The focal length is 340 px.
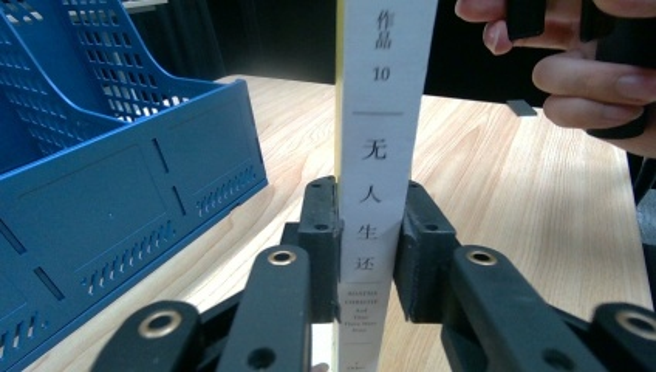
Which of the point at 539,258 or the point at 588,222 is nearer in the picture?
the point at 539,258

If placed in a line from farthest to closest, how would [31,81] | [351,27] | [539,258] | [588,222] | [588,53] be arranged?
1. [31,81]
2. [588,222]
3. [539,258]
4. [588,53]
5. [351,27]

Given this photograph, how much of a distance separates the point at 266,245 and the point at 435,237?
0.180 m

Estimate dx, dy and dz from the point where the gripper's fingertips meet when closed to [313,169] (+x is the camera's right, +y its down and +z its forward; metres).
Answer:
(-0.024, -0.024, 0.210)

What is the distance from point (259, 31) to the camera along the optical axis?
56.28 inches

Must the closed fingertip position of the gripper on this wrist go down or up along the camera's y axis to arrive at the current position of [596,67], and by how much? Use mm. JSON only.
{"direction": "up", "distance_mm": 64}

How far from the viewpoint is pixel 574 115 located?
0.171 meters

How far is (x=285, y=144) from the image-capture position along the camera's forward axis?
14.72 inches

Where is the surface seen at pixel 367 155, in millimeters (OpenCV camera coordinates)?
(9, -7, 74)

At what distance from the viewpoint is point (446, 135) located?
14.22 inches

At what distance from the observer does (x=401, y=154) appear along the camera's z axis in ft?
0.243

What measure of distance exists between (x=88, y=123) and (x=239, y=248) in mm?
146

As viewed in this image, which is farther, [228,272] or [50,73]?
[50,73]

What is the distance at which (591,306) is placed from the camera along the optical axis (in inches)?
7.06

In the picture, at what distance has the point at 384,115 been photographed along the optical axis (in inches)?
2.74

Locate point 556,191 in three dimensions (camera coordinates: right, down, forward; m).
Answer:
(0.181, 0.004, 0.265)

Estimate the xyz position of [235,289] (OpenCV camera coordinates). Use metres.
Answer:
(-0.058, 0.064, 0.209)

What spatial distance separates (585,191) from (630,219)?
0.036 m

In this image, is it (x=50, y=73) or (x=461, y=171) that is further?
(x=50, y=73)

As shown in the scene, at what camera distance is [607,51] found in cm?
16.0

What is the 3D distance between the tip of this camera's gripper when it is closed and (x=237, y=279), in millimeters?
133

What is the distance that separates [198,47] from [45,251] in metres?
2.004

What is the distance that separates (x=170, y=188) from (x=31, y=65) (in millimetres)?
149

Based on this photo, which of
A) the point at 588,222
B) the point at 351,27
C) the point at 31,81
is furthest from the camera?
the point at 31,81

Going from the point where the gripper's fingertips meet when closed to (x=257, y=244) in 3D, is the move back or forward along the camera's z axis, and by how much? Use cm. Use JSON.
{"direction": "forward", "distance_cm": 12.9}

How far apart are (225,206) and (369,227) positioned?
210 mm

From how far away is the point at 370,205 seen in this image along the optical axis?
81 millimetres
